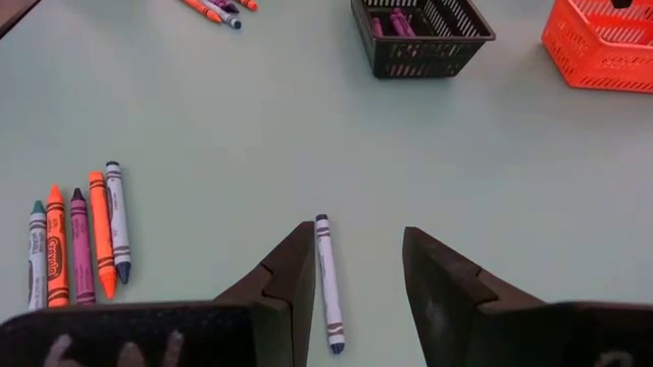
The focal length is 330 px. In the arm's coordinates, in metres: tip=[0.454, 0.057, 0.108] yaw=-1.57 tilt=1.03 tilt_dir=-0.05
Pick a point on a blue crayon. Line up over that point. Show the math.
Blue crayon: pixel (328, 280)
Spot straight below the gripper: (339, 319)
Error right in the image ≈ -0.006 m
Error up in the image ≈ 0.022 m
Image right, in the arm's axes = (cos(yaw), sin(yaw)) = (cos(-1.57), sin(-1.57)) = (0.001, -1.000)
Image up, in the arm's axes = (-sin(yaw), cos(yaw)) = (1.000, 0.001)
Move = error right × image right + error up × image up = -0.006 × (0.001, -1.000) + 0.022 × (1.000, 0.001) = (0.022, 0.006) m
New position = tip + move = (0.454, 0.057) + (0.022, 0.006) = (0.476, 0.063) m
Distance to move = √(0.022² + 0.006²) = 0.023 m
Lined up before the move (within 0.02 m)? 0.023 ≥ 0.02, so no
